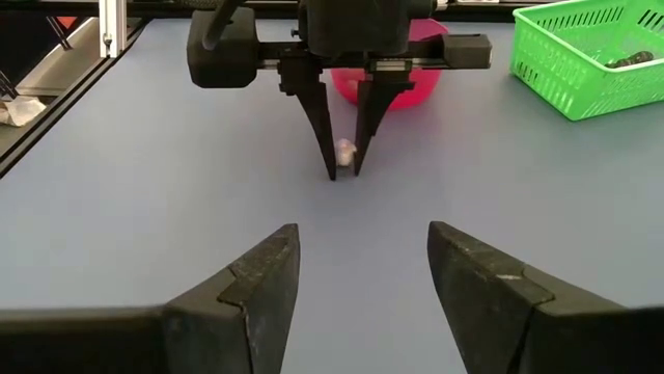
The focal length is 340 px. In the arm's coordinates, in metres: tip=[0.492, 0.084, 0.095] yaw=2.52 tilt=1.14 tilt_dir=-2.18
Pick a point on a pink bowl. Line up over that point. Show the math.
Pink bowl: pixel (425, 27)
Where the gripper would land: (355, 347)
Error right in the picture ≈ 0.080 m
Error up in the picture ≈ 0.273 m
Picture right, in the arm's axes = (cos(yaw), sin(yaw)) = (cos(2.52), sin(2.52)) = (-0.813, 0.582)
Picture up, in the arm's axes = (-sin(yaw), cos(yaw)) = (-0.582, -0.813)
Move = error right × picture right + error up × picture up = 0.080 × (-0.813, 0.582) + 0.273 × (-0.582, -0.813) = (-0.224, -0.175) m
Target = tip + move = (0.492, 0.084) + (-0.224, -0.175) = (0.268, -0.091) m
Distance to move = √((-0.224)² + (-0.175)²) = 0.284 m
Lined up before the move (within 0.02 m)? 0.284 ≥ 0.02, so no
